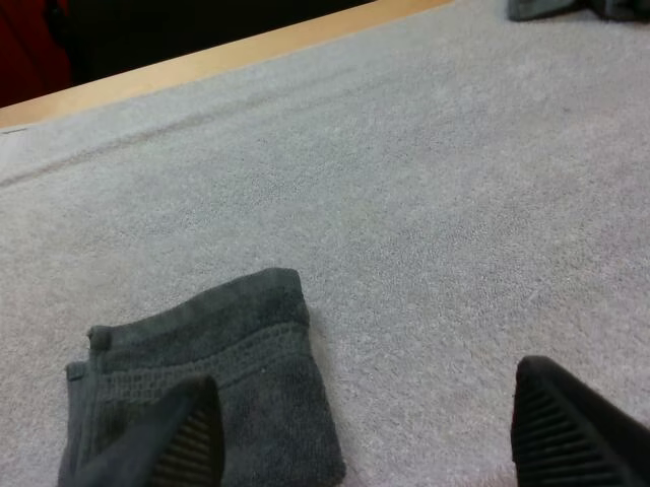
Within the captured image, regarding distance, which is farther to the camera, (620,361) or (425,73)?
(425,73)

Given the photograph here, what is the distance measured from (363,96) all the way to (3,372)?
0.943 feet

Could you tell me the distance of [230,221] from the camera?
375 mm

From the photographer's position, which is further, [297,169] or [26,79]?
[26,79]

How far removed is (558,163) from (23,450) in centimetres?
32.0

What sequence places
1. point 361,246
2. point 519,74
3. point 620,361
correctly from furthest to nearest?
point 519,74 > point 361,246 > point 620,361

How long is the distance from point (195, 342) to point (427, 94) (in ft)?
0.811

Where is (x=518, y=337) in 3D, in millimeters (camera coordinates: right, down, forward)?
(85, 39, 292)

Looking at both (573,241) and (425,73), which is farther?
(425,73)

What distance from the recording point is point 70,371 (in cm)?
29.8

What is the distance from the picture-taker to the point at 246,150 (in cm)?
42.3

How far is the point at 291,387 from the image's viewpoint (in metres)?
0.270

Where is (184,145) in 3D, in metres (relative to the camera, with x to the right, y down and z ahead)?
(-0.108, -0.077, 0.436)

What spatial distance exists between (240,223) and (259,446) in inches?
6.19

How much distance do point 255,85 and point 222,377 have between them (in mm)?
271

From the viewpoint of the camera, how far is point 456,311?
12.10 inches

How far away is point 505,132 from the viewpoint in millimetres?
397

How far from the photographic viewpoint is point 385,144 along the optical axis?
40.6 cm

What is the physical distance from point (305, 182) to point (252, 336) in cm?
13.2

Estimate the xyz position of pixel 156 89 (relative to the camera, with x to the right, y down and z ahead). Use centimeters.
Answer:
(-14.3, -13.0, 49.0)

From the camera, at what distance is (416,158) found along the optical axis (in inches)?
15.42

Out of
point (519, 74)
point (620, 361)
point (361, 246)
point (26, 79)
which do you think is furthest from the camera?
point (26, 79)

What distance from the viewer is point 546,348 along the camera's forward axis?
11.24 inches
